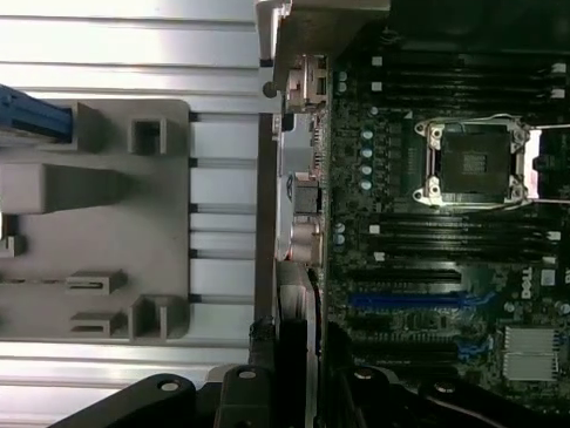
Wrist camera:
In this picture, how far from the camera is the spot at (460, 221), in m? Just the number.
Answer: 0.389
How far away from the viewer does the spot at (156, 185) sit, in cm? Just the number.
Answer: 39.6
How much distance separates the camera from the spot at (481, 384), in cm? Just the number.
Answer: 40.0
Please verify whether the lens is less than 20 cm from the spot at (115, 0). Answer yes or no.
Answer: No
